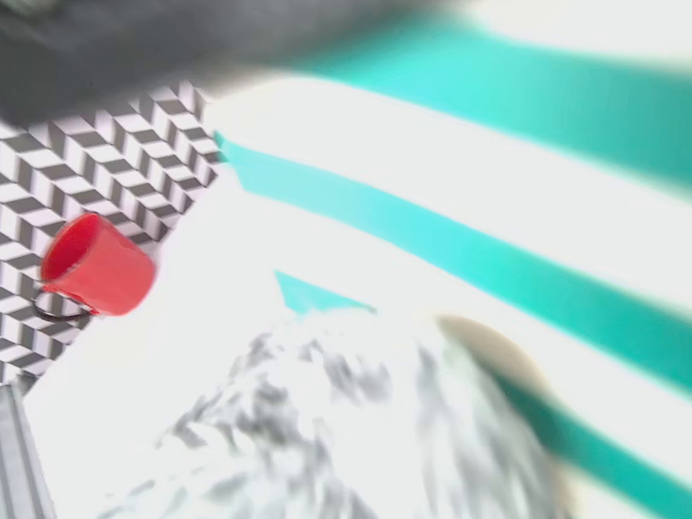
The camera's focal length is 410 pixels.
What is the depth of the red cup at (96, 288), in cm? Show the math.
Physical span ≈ 11.4 cm
Opposite edges: (48, 247), (126, 313)
Span in the image = sqrt((126 - 48)^2 + (313 - 247)^2) = 102 px
Distance = focal length * physical span / span in the image = 410 * 11.4 / 102 = 45.8 cm
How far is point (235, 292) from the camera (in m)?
0.428
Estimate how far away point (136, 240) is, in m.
0.566
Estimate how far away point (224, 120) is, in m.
0.066
